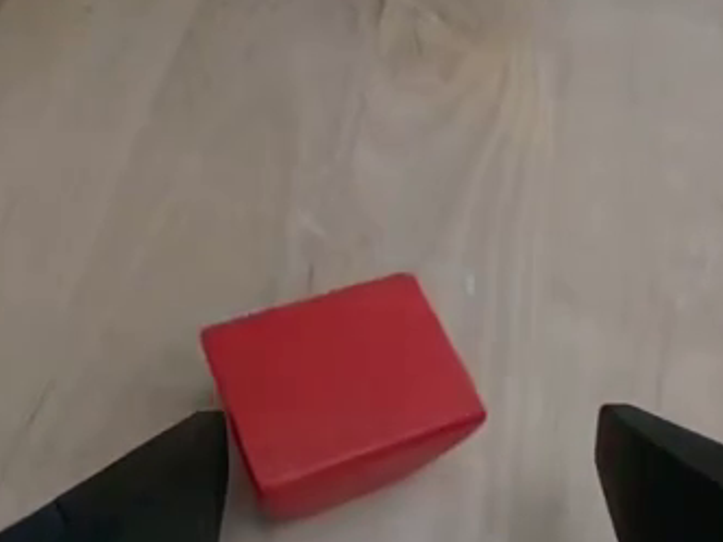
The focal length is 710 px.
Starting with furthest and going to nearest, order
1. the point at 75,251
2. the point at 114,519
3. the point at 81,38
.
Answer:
the point at 81,38 → the point at 75,251 → the point at 114,519

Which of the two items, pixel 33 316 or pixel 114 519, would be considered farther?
pixel 33 316

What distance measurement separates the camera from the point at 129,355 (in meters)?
0.13

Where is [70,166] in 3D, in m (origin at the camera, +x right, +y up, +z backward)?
(-0.063, 0.022, -0.152)

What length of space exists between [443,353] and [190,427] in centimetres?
4.1

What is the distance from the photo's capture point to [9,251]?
0.454 ft

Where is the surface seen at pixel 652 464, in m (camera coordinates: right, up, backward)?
(0.036, -0.024, -0.088)

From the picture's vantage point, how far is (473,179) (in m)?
0.16

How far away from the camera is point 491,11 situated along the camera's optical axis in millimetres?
198

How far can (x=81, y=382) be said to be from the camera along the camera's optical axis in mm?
125

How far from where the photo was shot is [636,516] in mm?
89

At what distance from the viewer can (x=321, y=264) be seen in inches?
5.72

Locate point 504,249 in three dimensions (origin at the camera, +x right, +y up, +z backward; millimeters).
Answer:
(30, 4, -153)

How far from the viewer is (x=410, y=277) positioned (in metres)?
0.12

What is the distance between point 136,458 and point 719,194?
146mm

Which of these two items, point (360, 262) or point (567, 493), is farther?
point (360, 262)

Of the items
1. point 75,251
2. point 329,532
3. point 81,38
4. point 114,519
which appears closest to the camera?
point 114,519

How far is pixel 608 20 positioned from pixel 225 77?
107mm

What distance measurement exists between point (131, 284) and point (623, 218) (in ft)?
0.35

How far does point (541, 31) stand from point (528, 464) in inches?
4.81

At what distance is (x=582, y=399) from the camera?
13.5cm

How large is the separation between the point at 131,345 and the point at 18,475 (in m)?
0.03
